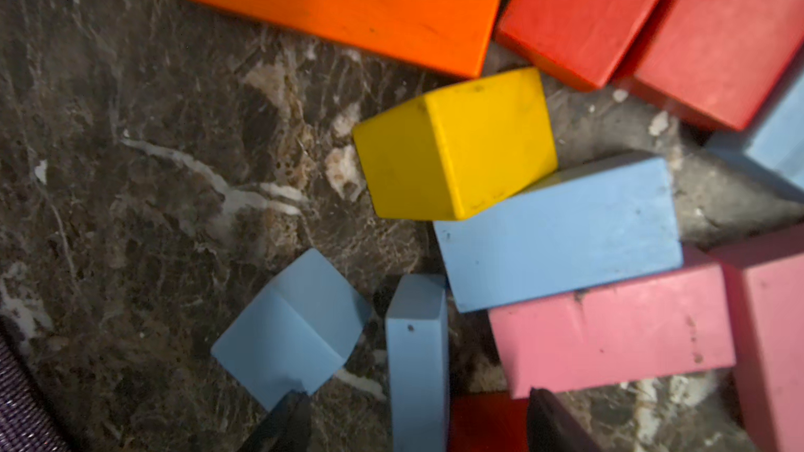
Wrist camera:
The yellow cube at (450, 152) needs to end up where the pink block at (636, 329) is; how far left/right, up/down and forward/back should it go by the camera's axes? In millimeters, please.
Right 52 mm, then down 43 mm, then forward 14 mm.
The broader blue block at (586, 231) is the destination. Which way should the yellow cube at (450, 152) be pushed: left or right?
Right.
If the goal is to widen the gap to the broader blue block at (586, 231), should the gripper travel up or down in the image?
Down.
